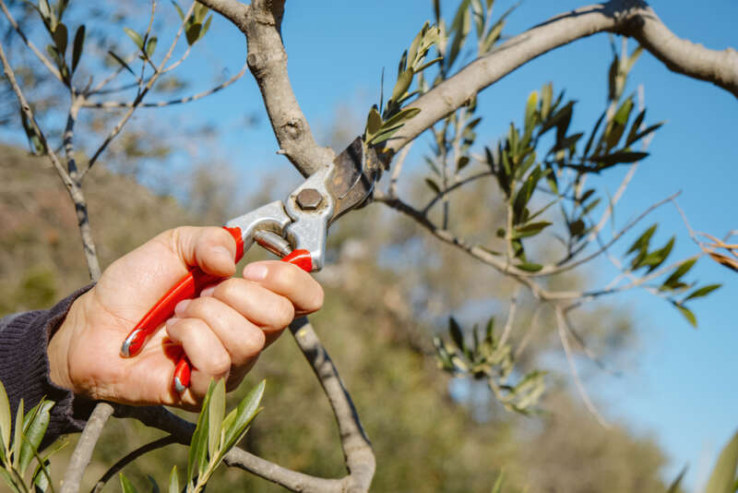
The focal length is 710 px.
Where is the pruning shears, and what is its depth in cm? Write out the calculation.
Position in the image: (276, 236)
Edges: (124, 356), (375, 157)
Apparent span = sqrt((375 - 124)^2 + (356 - 157)^2) = 320 px
True span: about 20.6 cm
Distance = focal length * true span / apparent span = 710 * 20.6 / 320 = 45.7 cm
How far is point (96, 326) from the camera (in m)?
0.437
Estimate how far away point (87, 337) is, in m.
0.435
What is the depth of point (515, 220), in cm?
56.8
